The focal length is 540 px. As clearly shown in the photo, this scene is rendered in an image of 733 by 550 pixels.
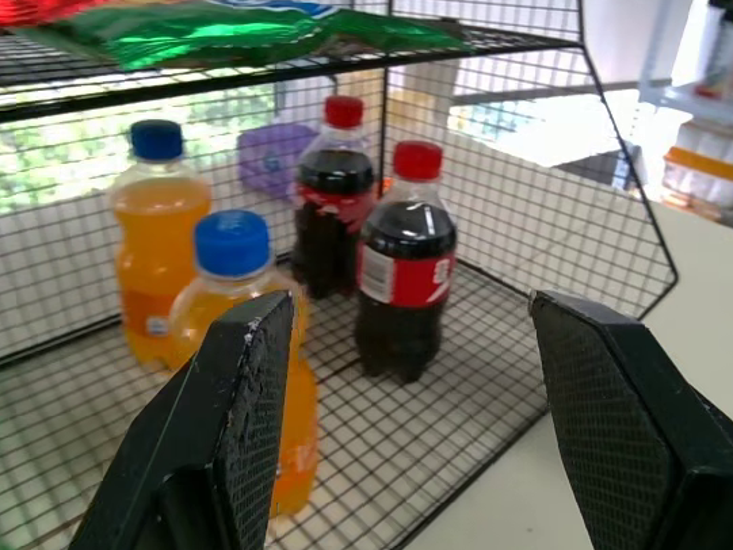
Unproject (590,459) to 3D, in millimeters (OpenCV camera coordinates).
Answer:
(33, 27, 79)

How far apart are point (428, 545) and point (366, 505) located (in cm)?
3.7

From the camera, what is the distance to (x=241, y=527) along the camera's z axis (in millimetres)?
67

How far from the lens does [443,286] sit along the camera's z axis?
12.83 inches

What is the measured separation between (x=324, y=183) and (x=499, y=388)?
7.23 inches

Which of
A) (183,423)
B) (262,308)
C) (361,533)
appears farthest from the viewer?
(361,533)

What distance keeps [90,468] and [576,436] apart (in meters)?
0.284

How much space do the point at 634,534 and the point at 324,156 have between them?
0.333 meters

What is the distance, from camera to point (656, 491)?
0.063 meters

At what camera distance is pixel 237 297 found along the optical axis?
0.712 ft

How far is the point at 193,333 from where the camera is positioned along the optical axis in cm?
22.5

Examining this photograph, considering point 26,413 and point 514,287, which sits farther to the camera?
point 514,287

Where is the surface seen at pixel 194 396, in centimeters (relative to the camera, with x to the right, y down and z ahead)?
(-2.1, 1.5, 6.7)

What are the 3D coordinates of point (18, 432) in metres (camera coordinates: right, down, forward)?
(-0.196, 0.089, 0.300)

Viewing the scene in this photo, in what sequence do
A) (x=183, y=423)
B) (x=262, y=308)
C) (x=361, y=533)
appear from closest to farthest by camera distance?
(x=183, y=423) < (x=262, y=308) < (x=361, y=533)

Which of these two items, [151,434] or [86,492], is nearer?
[151,434]

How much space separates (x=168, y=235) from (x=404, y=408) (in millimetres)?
178

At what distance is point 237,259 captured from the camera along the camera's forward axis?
0.668ft

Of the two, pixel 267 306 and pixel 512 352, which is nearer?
pixel 267 306

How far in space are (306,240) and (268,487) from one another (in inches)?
12.70

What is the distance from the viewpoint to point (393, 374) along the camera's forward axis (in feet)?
1.206

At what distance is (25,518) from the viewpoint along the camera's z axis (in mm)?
262

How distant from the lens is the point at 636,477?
0.218ft
